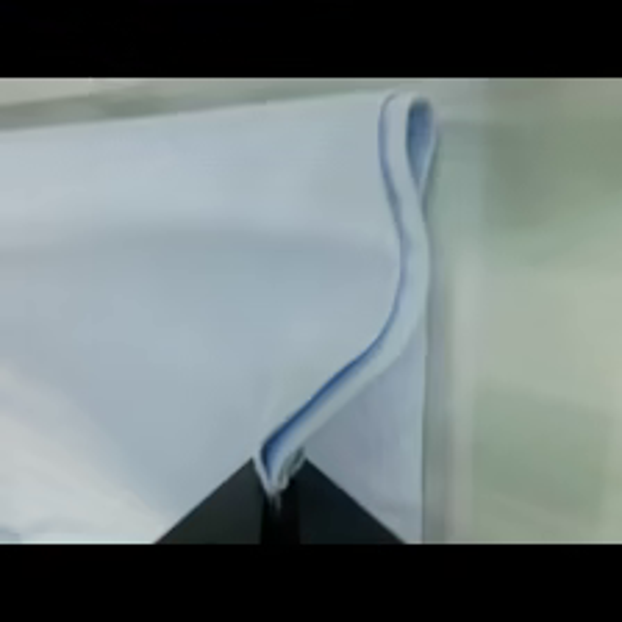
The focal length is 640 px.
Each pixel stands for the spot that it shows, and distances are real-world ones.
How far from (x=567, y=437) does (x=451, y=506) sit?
57 millimetres

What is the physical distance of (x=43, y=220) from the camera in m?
0.27

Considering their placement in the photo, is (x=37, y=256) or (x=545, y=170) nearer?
(x=545, y=170)

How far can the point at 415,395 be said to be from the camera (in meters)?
0.22

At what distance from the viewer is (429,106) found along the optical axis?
0.591 ft

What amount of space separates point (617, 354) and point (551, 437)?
0.119ft

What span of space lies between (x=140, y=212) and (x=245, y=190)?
0.05 meters

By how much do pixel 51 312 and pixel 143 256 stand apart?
5.5cm

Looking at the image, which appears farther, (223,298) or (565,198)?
(223,298)

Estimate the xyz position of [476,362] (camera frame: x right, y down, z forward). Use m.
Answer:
(0.067, 0.005, 0.207)

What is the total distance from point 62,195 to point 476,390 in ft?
0.59

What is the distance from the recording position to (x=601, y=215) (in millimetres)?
167

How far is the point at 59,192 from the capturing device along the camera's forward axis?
26.3 centimetres

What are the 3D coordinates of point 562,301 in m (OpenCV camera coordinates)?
(0.083, -0.013, 0.182)

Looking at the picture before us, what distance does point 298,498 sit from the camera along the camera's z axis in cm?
16.0

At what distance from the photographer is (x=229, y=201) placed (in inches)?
8.99

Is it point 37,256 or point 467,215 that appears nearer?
point 467,215

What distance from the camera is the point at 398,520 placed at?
237mm

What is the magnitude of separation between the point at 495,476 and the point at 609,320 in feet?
0.23

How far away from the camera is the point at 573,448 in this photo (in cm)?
20.0

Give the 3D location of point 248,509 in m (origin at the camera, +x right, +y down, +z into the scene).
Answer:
(-0.005, 0.038, 0.148)
